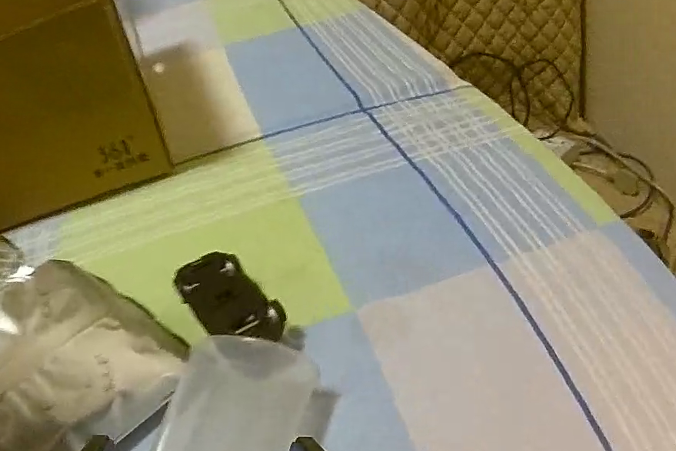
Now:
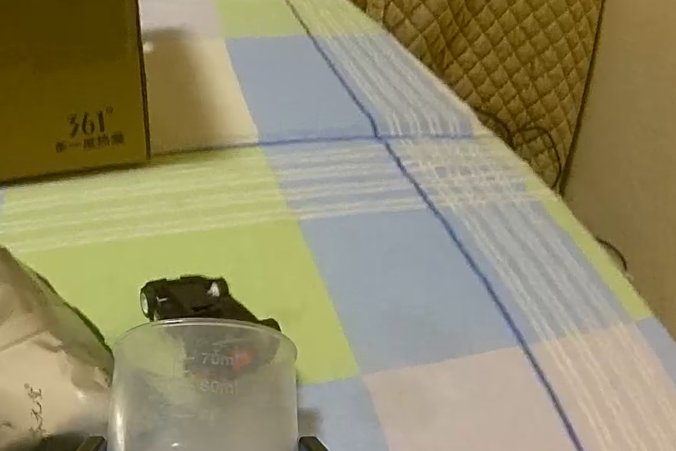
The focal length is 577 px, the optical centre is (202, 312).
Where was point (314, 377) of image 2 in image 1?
[315, 318]
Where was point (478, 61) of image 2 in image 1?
[472, 8]
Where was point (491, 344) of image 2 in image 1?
[463, 267]
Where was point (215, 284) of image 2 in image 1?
[230, 261]
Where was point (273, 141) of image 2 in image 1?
[273, 132]
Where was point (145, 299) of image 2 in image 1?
[177, 288]
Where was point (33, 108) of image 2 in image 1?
[69, 148]
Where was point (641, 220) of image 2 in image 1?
[659, 128]
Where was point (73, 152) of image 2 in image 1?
[109, 176]
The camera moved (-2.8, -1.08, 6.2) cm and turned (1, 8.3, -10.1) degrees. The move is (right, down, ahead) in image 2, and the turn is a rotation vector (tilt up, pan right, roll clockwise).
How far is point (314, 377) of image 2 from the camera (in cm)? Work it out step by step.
Match in image 1: (315, 318)
Lens distortion: small
With the camera's turn undone = (315, 318) rotated by (-1, -8.3, 10.1) degrees = (227, 340)
Parallax in x = 227 - 314 = -87 px
Pixels from centre = 227 - 202 = 25 px
Depth = (focal length × move right - pixels from centre × move ahead) / parallax = (577 × (-2.8) - 25 × 6.2) / (-87) = (-1615.6 - 155) / (-87) = -1770.6 / (-87) = 20.4 cm
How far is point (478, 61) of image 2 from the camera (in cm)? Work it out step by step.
Match in image 1: (472, 8)
Lens distortion: too large to triangulate
Estimated depth ≈ 68.2 cm
